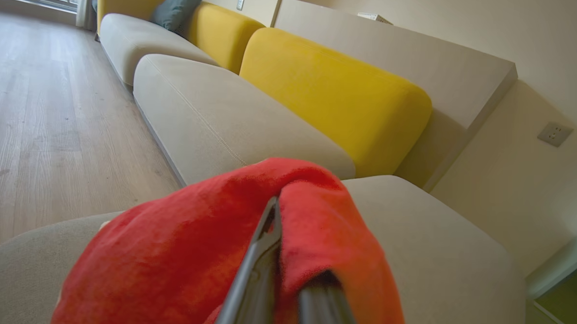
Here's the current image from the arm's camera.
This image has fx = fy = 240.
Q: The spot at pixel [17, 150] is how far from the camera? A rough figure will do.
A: 0.81 meters
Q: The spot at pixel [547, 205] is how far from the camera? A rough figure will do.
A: 1.06 meters
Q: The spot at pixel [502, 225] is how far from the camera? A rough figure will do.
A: 1.15 meters
